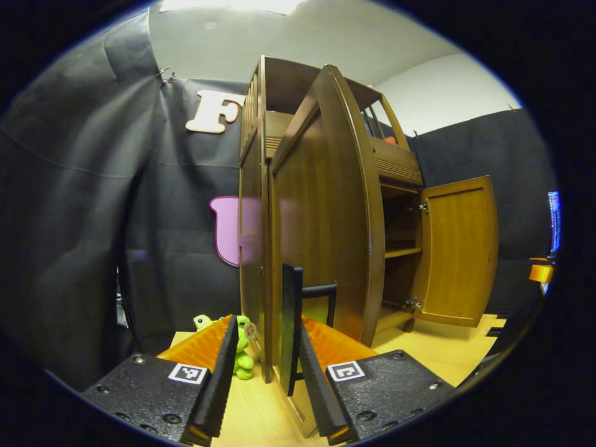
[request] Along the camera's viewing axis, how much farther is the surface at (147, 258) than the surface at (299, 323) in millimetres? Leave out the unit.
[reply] 324
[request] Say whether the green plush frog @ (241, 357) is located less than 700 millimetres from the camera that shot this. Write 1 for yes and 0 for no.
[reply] 1
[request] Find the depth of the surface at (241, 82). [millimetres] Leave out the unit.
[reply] 662
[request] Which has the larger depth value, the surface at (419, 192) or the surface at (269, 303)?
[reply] surface at (419, 192)
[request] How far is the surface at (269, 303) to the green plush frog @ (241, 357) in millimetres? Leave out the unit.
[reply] 163
